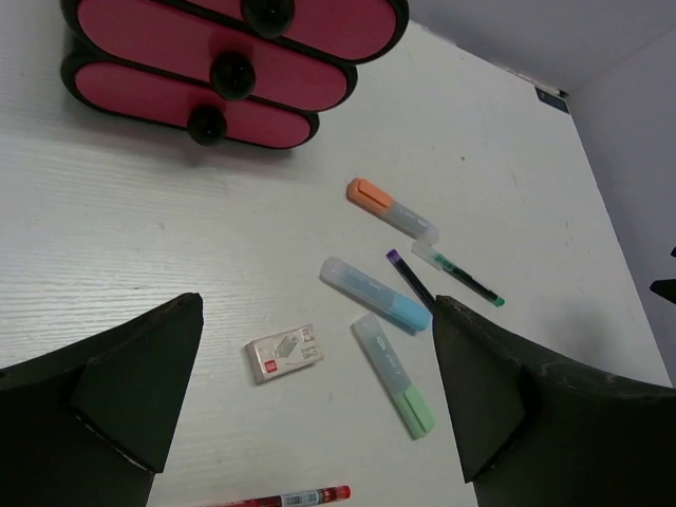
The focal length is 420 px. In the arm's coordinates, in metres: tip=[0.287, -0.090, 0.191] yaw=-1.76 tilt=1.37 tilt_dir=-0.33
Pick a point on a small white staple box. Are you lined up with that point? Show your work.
Small white staple box: pixel (278, 354)
Where the gripper would land, going straight down: (183, 374)
Error right in the image ~ 0.064 m
Error up in the image ~ 0.018 m
Image right, in the arm's axes = (cos(yaw), sin(yaw)) = (cos(-1.76), sin(-1.76)) = (-0.188, -0.982)
Image up, in the arm's axes = (-sin(yaw), cos(yaw)) = (0.982, -0.188)
Move = error right * image right + error up * image up = 0.064 * (-0.188, -0.982) + 0.018 * (0.982, -0.188) = (0.006, -0.066) m
New position = tip + move = (0.287, -0.090) + (0.006, -0.066) = (0.293, -0.156) m
Distance to move = sqrt(0.006**2 + (-0.066)**2) = 0.066 m
Lined up (within 0.02 m)? 0.066 >= 0.02, so no
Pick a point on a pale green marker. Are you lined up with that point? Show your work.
Pale green marker: pixel (426, 252)
Where the gripper would land, going straight down: (183, 374)
Error right in the image ~ 0.237 m
Error up in the image ~ 0.150 m
Image right, in the arm's axes = (cos(yaw), sin(yaw)) = (cos(-1.76), sin(-1.76)) = (-0.188, -0.982)
Image up, in the arm's axes = (-sin(yaw), cos(yaw)) = (0.982, -0.188)
Move = error right * image right + error up * image up = 0.237 * (-0.188, -0.982) + 0.150 * (0.982, -0.188) = (0.103, -0.261) m
New position = tip + move = (0.287, -0.090) + (0.103, -0.261) = (0.390, -0.351) m
Distance to move = sqrt(0.103**2 + (-0.261)**2) = 0.281 m
Lined up (within 0.02 m)? 0.281 >= 0.02, so no
